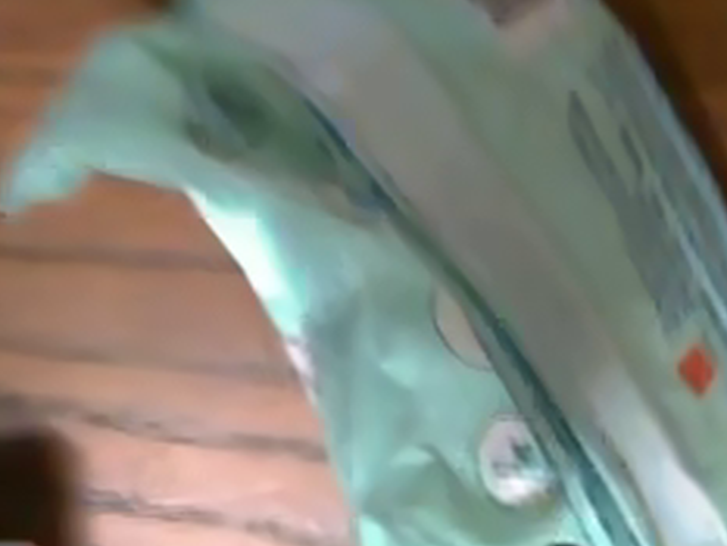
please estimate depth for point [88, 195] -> 15.1 cm, roughly.
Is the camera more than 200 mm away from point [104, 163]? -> no
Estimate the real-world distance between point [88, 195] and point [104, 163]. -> They're about 1.0 cm apart.
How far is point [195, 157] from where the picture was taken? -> It's about 13.6 cm away.
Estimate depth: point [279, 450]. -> Depth: 15.8 cm.
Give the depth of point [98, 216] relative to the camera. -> Roughly 15.2 cm from the viewpoint.
